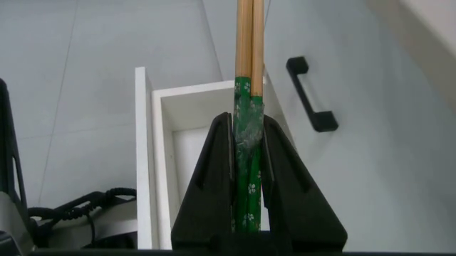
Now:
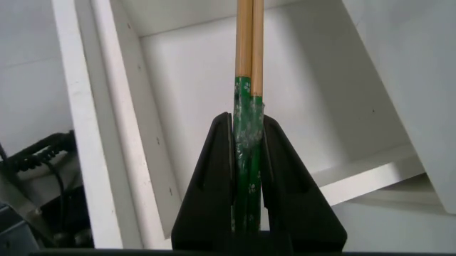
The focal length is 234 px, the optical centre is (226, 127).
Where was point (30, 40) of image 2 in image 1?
[87, 114]
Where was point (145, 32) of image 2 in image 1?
[176, 128]
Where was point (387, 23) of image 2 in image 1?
[305, 156]
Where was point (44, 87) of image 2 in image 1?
[89, 150]
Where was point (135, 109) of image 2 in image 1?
[166, 187]
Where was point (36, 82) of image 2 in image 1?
[84, 146]
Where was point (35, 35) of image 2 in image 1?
[92, 110]
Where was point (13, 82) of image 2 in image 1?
[67, 145]
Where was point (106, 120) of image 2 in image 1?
[151, 193]
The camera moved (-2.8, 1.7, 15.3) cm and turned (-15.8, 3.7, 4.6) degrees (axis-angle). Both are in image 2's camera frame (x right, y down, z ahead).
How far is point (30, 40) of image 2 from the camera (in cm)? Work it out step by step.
Match in image 1: (87, 114)
Lens distortion: small
With the camera's turn undone = (87, 114) rotated by (15.8, -3.7, -4.6) degrees = (55, 58)
Parallax in x = 55 - 30 = 25 px
Pixels from centre = 55 - 226 = -171 px
Depth = (focal length * move right - pixels from centre * move ahead) / parallax = (234 * (-2.8) - (-171) * 15.3) / 25 = (-655.2 - (-2616.3)) / 25 = 1961.1 / 25 = 78.4 cm
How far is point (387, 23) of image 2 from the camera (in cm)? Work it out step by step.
Match in image 1: (305, 156)
Lens distortion: small
With the camera's turn undone = (305, 156) rotated by (15.8, -3.7, -4.6) degrees = (288, 85)
Parallax in x = 288 - 387 = -99 px
Pixels from centre = 288 - 226 = 62 px
Depth = (focal length * move right - pixels from centre * move ahead) / parallax = (234 * (-2.8) - 62 * 15.3) / (-99) = (-655.2 - 948.6) / (-99) = -1603.8 / (-99) = 16.2 cm
